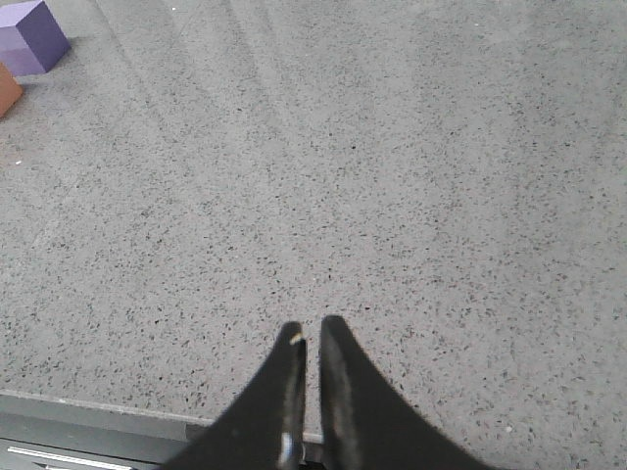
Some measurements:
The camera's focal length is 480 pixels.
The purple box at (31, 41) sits 55 centimetres from the camera.
